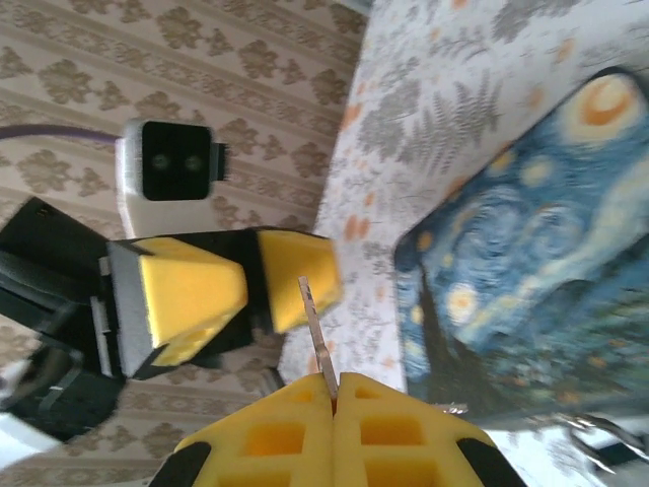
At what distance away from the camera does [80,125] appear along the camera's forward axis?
2.016ft

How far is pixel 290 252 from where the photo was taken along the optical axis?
0.200 meters

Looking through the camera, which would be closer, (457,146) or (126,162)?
(126,162)

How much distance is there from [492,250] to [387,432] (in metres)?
0.153

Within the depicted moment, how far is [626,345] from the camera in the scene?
0.447ft

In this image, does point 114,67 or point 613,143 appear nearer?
point 613,143

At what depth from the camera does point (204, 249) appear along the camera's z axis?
20.9cm

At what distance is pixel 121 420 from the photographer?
68.8 centimetres

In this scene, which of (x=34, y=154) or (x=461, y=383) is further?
(x=34, y=154)

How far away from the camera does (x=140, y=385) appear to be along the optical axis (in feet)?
2.271

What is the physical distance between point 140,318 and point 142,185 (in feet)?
0.272

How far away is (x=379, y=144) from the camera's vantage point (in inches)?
20.65

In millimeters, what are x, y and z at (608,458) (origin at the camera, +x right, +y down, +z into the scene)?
(125, 96, 174)

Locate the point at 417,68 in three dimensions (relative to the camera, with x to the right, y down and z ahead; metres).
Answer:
(0.109, -0.211, 0.476)

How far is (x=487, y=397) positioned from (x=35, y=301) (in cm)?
26.4

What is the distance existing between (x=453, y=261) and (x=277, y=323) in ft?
0.346

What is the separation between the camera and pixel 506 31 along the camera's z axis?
34.1cm
